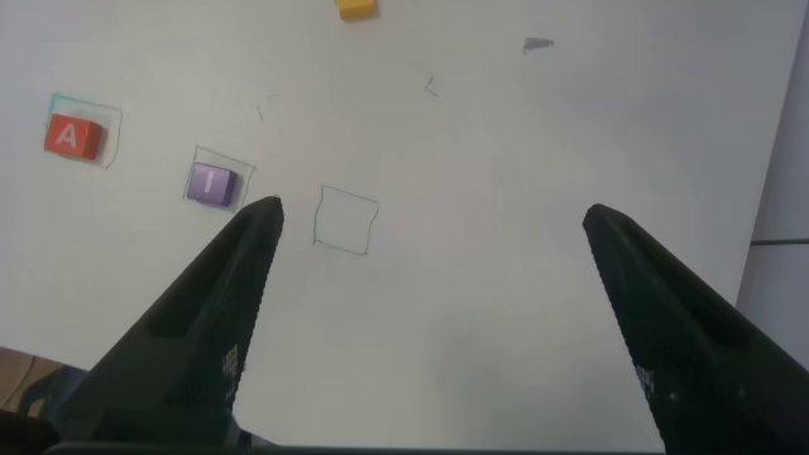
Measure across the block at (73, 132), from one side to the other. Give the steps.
Real size ≈ 3.0 cm
Opposite edges: (69, 155), (77, 118)
Apparent size = √((77 - 69)² + (155 - 118)²) = 38 px
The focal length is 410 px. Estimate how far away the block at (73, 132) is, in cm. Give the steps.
Distance from the camera = focal length · real size / apparent size = 410 · 3.0 / 38 = 32.4 cm
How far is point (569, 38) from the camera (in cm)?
36.8
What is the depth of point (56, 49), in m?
0.337
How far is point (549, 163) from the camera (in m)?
0.362
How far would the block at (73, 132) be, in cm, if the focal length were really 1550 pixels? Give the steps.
Distance from the camera = focal length · real size / apparent size = 1550 · 3.0 / 38 = 122.4 cm
